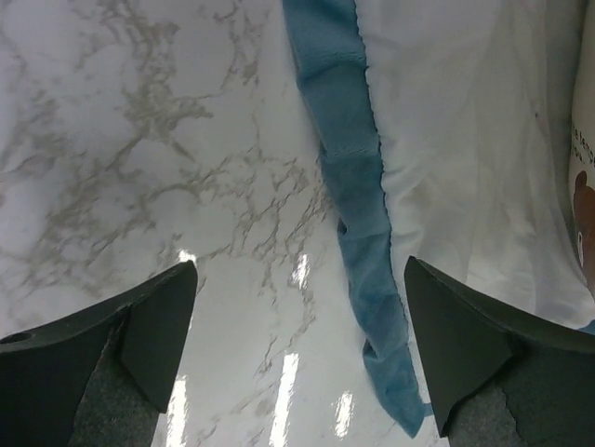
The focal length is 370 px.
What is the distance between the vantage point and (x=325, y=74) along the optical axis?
0.558 ft

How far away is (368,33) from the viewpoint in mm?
172

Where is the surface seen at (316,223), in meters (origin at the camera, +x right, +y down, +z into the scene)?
(0.008, -0.001, 0.203)

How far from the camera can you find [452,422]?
103mm

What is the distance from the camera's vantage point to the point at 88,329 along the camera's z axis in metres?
0.081

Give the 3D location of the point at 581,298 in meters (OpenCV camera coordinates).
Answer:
(0.212, 0.056, 0.274)

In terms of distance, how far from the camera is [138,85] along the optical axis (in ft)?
0.455

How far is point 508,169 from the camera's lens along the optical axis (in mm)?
281

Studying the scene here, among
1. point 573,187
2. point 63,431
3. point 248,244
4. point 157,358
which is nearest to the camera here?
point 63,431

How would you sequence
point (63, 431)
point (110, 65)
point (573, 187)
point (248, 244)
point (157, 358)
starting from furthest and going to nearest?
point (573, 187) > point (248, 244) > point (110, 65) > point (157, 358) > point (63, 431)

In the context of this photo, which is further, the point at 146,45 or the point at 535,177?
the point at 535,177

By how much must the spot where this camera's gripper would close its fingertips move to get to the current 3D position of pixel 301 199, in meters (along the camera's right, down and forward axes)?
(0.001, -0.032, 0.044)

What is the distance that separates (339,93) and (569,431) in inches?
6.00

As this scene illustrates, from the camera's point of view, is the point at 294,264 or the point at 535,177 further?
the point at 535,177

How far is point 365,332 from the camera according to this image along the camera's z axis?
24.1 cm

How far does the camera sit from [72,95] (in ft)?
0.425

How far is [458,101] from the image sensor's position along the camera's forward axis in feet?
0.686

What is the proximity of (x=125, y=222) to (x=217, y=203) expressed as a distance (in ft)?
0.130

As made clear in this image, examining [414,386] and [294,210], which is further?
[414,386]

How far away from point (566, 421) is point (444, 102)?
17.8 centimetres

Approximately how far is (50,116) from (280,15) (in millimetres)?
100

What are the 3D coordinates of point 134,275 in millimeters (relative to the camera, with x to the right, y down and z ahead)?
(-74, 22, 160)

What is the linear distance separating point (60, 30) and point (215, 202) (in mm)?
84

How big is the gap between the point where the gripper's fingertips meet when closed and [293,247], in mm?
52

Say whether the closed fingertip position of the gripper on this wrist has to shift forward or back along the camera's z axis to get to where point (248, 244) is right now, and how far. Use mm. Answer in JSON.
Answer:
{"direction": "forward", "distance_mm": 36}

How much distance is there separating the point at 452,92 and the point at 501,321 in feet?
0.520

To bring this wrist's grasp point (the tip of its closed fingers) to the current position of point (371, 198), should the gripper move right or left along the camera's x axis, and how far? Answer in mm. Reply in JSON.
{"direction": "right", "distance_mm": 40}
